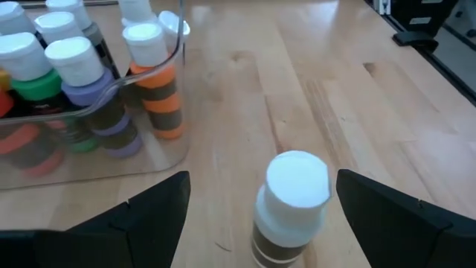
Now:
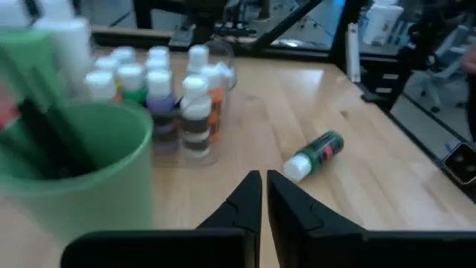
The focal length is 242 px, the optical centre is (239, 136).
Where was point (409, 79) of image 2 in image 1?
[458, 2]
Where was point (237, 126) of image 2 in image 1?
[215, 104]
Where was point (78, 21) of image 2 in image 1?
out of view
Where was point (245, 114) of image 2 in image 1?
[227, 82]
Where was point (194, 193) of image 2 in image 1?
hidden
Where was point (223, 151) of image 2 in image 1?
[192, 148]
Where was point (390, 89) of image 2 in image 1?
[429, 19]
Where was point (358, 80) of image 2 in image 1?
[387, 10]
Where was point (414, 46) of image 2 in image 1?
out of view
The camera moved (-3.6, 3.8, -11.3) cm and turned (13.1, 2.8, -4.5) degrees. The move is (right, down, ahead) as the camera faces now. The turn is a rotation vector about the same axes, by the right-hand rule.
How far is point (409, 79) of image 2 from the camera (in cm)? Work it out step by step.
Same point in image 1: (458, 2)
Lens distortion: small
Without the rotation = (458, 2) rotated by (-13.1, -2.8, 4.5) degrees = (427, 85)
Shift in x = 427 − 409 = 18 px
Pixels from centre = 427 − 239 = 188 px
Depth = (focal length × move right − pixels from centre × move ahead) ÷ shift = (242 × (-3.6) − 188 × (-11.3)) ÷ 18 = (-871.2 − (-2124.4)) ÷ 18 = 1253.2 ÷ 18 = 69.6 cm
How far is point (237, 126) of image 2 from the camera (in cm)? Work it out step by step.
Same point in image 1: (215, 104)
Lens distortion: small
Without the rotation = (215, 104) rotated by (-13.1, -2.8, 4.5) degrees = (204, 157)
Shift in x = 204 − 237 = -33 px
Pixels from centre = 204 − 239 = -35 px
Depth = (focal length × move right − pixels from centre × move ahead) ÷ shift = (242 × (-3.6) − (-35) × (-11.3)) ÷ (-33) = (-871.2 − 395.5) ÷ (-33) = -1266.7 ÷ (-33) = 38.4 cm
